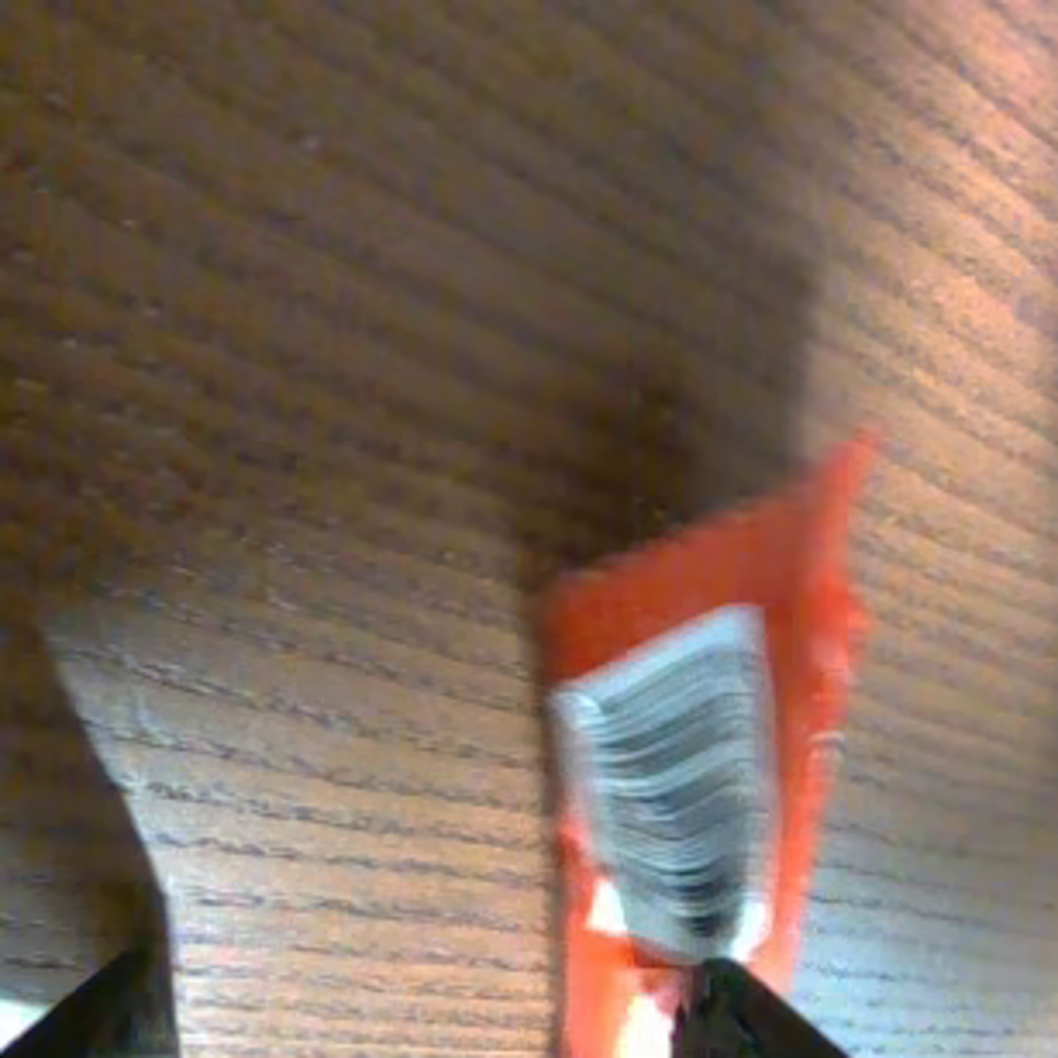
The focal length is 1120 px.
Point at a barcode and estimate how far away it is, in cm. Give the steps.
Pixel: (663, 718)
Opposite edges: (583, 802), (774, 776)
Apparent size = √((774 - 583)² + (802 - 776)²) = 193 px
Physical size ≈ 1.9 cm
Distance from the camera = focal length · physical size / apparent size = 1120 · 1.9 / 193 = 11.0 cm
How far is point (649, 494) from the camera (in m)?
0.096
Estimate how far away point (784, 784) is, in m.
0.114
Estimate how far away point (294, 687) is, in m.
0.091
